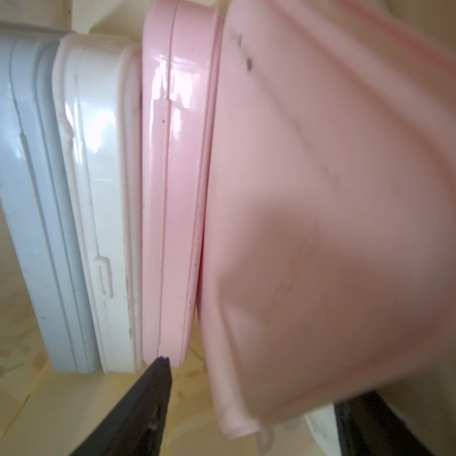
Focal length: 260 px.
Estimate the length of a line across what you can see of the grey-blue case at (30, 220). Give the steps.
Actual size: about 14.6 cm
Edges: (11, 23), (42, 336)
Size in the image = sqrt((42 - 11)^2 + (336 - 23)^2) = 315 px
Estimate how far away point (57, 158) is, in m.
0.106
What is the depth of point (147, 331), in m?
0.150
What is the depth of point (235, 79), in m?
0.098
